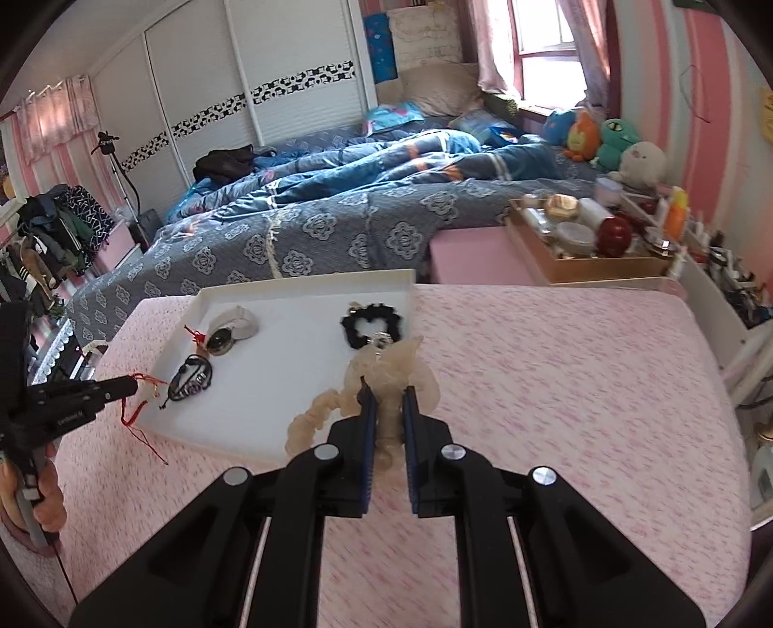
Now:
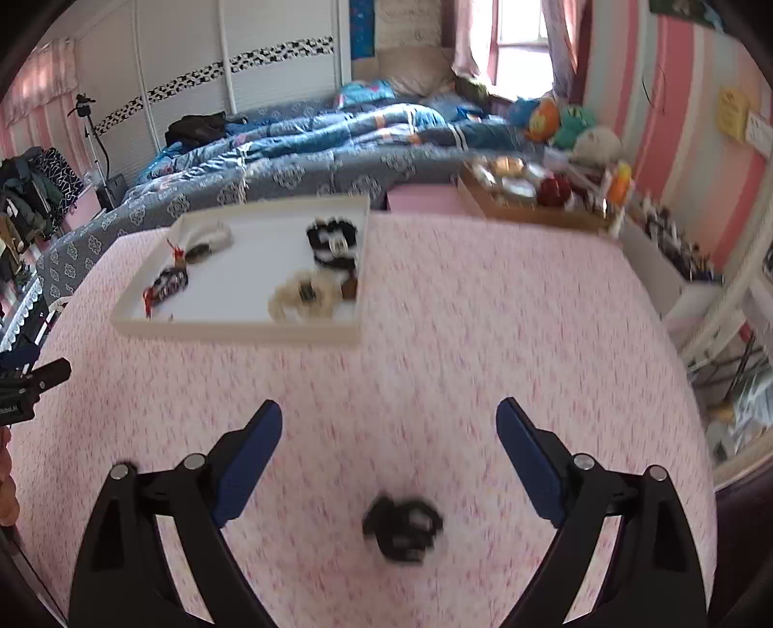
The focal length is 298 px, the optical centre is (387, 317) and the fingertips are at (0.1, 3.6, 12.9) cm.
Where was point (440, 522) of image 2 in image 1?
out of view
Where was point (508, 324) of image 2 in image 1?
[575, 438]
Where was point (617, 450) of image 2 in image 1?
[668, 561]
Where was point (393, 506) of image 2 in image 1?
out of view
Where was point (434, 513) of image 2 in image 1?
out of view
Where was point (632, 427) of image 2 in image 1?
[687, 532]
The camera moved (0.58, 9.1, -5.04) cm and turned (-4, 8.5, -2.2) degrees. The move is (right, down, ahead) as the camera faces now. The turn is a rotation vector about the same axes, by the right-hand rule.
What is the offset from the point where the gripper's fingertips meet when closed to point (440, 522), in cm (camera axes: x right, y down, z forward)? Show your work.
In image 1: out of view, so can't triangulate
Estimated depth ≈ 15.0 cm
Right of the camera ≈ 3.3 cm
Down from the camera ≈ 12.7 cm
From the fingertips = (right, down, depth) - fingertips = (3.3, 12.7, 15.0) - (0.1, 3.6, 12.9) = (3.2, 9.1, 2.1) cm
Is that point where the fingertips would close? no
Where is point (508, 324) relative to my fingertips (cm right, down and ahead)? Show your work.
In image 1: (575, 438)
Lens distortion: too large to triangulate
Estimated depth ≈ 29.0 cm
Right of the camera ≈ 12.5 cm
Down from the camera ≈ 0.8 cm
From the fingertips = (right, down, depth) - fingertips = (12.5, 0.8, 29.0) - (0.1, 3.6, 12.9) = (12.4, -2.8, 16.1) cm
Is that point where the fingertips would close? no
